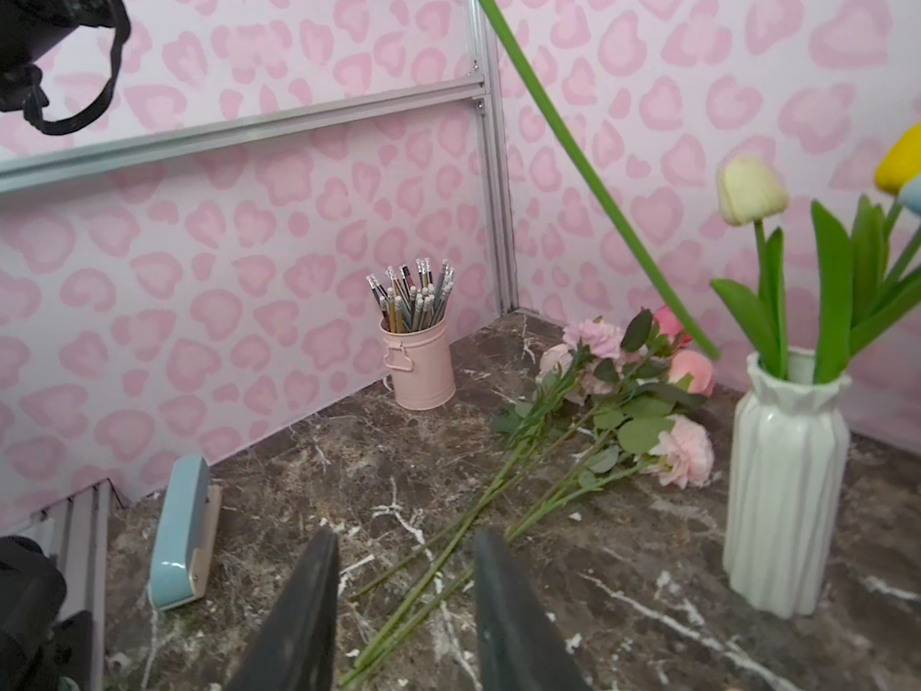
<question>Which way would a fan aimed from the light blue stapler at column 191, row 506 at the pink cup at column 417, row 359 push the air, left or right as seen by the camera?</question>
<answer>right</answer>
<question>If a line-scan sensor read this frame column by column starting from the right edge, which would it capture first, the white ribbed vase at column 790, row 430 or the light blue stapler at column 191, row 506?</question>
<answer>the white ribbed vase</answer>
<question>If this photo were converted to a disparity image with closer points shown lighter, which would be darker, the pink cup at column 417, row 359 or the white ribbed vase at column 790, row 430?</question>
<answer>the pink cup</answer>
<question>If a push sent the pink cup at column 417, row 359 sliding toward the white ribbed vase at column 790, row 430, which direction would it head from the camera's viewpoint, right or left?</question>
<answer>right</answer>
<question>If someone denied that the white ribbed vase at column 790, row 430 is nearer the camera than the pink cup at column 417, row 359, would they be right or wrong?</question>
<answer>wrong</answer>
